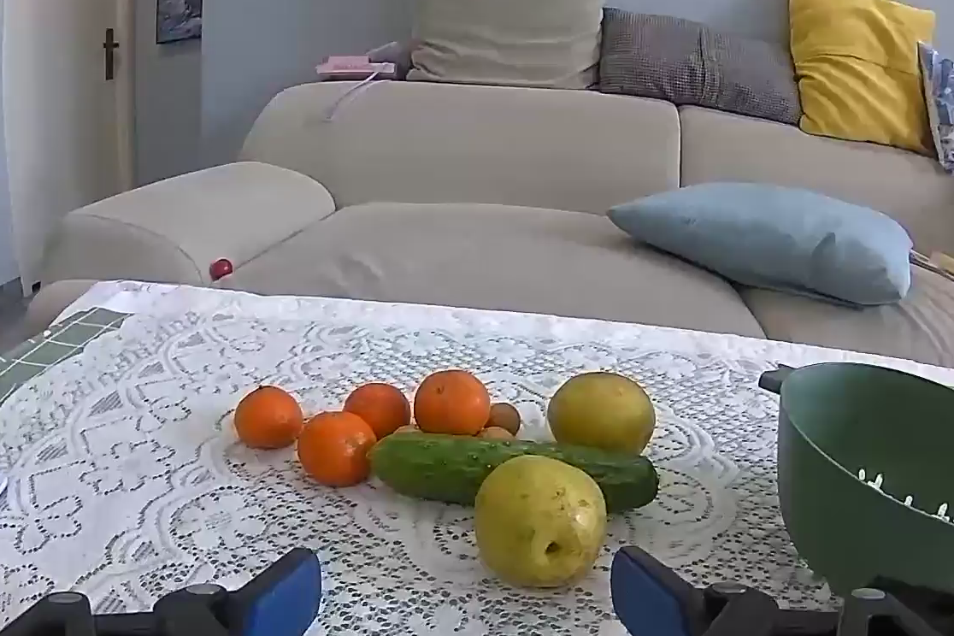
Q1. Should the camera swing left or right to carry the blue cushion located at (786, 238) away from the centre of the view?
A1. left

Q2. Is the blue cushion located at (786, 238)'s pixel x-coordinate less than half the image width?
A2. no

